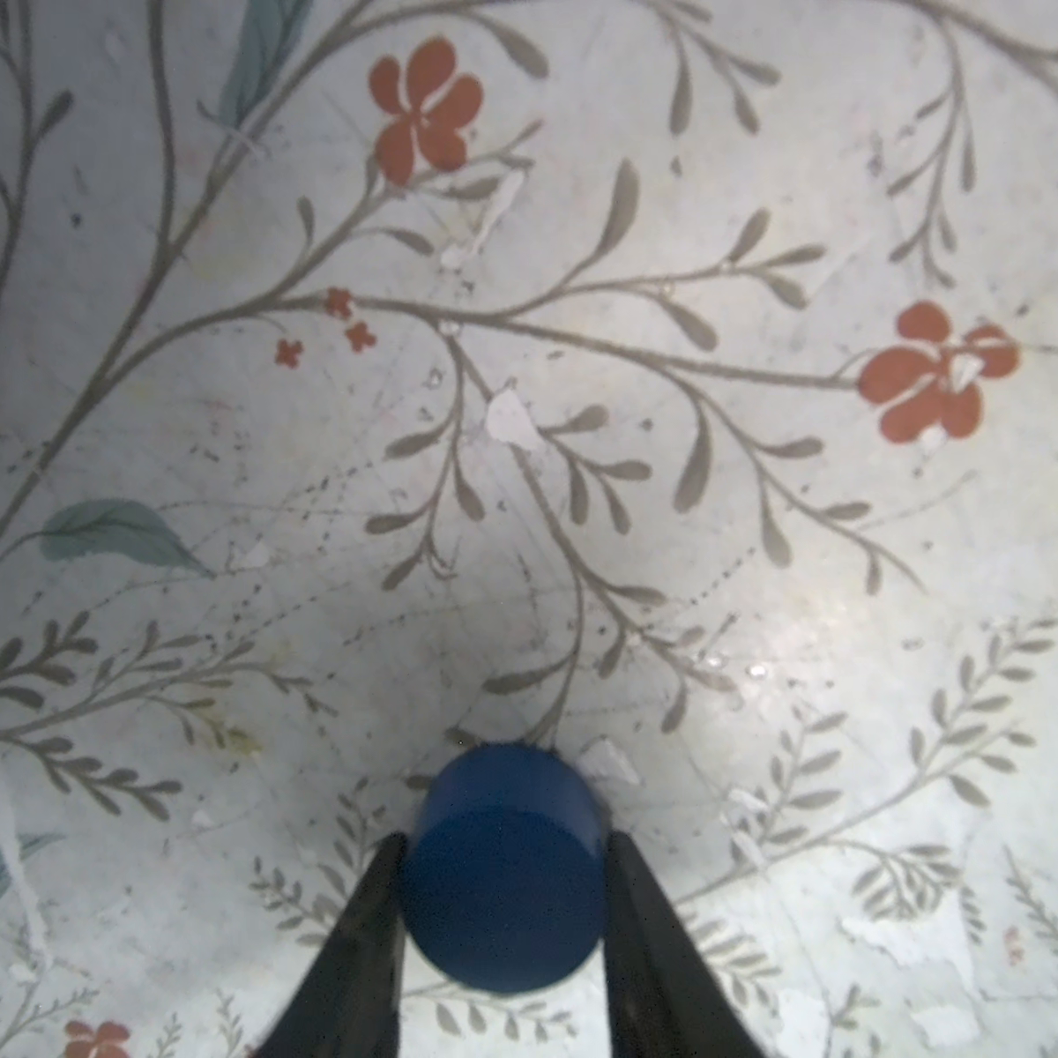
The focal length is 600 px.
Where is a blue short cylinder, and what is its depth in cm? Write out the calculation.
Location: (499, 890)
Edges: (402, 868), (602, 868)
Size in pixels = 602 - 402 = 200 px
Real size: about 2.9 cm
Depth = focal length * real size / size in pixels = 600 * 2.9 / 200 = 8.7 cm
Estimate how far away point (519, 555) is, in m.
0.089
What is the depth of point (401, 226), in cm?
8.1
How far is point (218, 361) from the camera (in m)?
0.086
